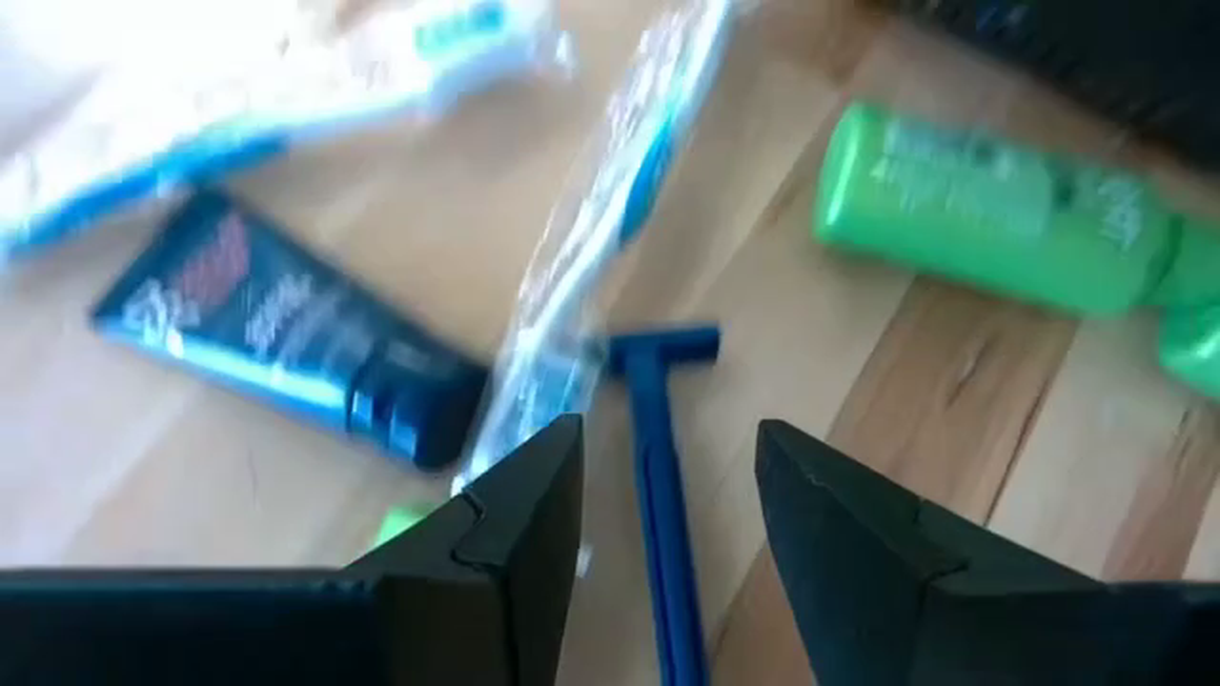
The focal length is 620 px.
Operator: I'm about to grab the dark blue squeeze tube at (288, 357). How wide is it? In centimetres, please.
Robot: 3.4 centimetres
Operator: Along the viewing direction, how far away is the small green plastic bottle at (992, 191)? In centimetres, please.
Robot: 14.6 centimetres
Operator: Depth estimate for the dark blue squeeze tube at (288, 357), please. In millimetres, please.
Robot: 138 millimetres
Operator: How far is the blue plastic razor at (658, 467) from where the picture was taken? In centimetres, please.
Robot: 14.2 centimetres
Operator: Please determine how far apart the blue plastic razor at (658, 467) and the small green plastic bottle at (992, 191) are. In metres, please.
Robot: 0.103 metres
